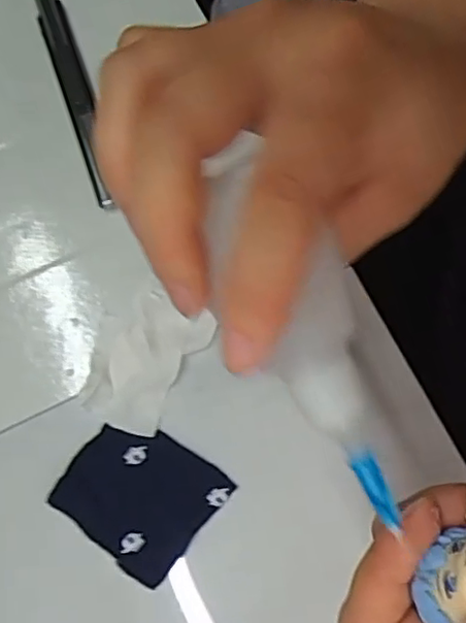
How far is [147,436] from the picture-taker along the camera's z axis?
0.936 ft

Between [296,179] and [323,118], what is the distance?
14 mm

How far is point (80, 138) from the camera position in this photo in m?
0.32

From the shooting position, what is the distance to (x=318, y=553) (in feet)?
0.89

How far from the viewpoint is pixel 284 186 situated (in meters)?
0.13

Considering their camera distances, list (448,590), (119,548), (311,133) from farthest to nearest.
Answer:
(119,548) > (448,590) > (311,133)

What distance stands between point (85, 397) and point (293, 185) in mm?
184

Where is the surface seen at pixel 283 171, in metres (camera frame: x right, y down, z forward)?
(0.010, -0.029, 0.134)

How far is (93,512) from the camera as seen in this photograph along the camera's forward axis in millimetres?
277

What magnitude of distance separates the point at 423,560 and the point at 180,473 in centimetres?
13.5

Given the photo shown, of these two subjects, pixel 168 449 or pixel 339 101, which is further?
pixel 168 449

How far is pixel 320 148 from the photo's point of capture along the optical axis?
13.3 cm

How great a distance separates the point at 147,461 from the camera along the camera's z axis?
11.16 inches

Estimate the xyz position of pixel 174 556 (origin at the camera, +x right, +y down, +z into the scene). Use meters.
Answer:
(-0.025, 0.103, 0.273)

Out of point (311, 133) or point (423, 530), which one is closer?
point (311, 133)

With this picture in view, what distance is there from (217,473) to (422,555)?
0.13m

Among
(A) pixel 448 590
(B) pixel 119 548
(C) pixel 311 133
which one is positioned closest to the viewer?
(C) pixel 311 133

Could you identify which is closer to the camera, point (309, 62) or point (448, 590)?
point (309, 62)

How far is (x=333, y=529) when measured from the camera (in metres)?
0.28

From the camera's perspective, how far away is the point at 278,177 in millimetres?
134

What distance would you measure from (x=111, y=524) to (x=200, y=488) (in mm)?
41

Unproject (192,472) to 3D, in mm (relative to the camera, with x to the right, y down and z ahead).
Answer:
(-18, 70, 283)
